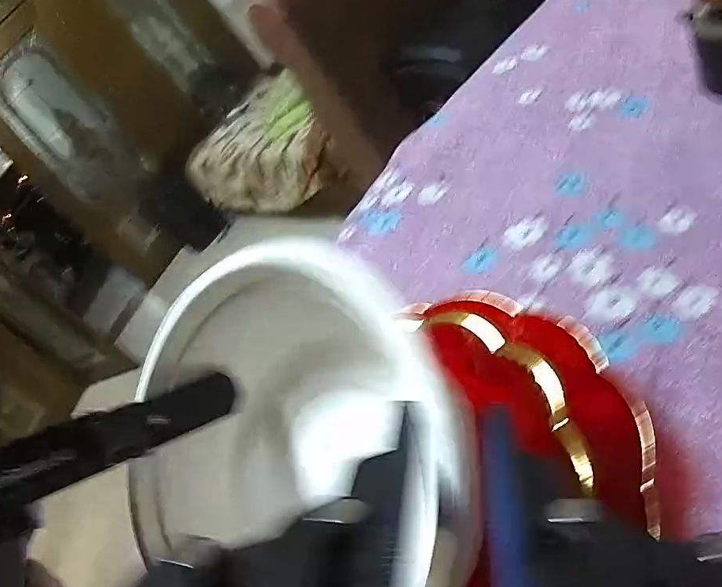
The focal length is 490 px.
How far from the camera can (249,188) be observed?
2.17m

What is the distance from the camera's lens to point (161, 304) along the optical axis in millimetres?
2725

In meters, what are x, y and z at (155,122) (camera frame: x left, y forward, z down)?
(1.359, 2.805, -1.070)

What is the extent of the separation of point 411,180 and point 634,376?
24.8 cm

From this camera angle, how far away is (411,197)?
378 mm

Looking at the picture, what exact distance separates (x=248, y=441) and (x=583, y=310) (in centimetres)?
17.9

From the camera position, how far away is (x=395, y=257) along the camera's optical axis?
0.35 metres

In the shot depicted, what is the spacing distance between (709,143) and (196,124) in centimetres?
321.4

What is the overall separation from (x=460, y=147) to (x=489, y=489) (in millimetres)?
341

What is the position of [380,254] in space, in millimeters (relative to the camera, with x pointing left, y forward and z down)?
(-14, 359, -29)

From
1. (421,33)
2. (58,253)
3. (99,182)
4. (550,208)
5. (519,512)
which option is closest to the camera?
(519,512)

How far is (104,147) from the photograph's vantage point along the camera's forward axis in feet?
8.63

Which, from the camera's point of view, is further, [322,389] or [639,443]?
[322,389]

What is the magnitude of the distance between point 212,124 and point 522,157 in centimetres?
310.5

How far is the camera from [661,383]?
0.621 ft

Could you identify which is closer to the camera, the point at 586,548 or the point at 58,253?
the point at 586,548

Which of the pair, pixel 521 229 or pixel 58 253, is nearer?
pixel 521 229

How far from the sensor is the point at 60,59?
7.494ft

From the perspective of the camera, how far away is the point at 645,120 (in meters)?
0.29

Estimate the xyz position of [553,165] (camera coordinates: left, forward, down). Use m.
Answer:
(-0.134, 0.316, -0.091)

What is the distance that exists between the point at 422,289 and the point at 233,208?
2.37m

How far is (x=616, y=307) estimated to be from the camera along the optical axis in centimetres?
22.8

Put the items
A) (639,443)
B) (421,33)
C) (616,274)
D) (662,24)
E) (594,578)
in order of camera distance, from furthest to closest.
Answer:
1. (421,33)
2. (662,24)
3. (616,274)
4. (639,443)
5. (594,578)
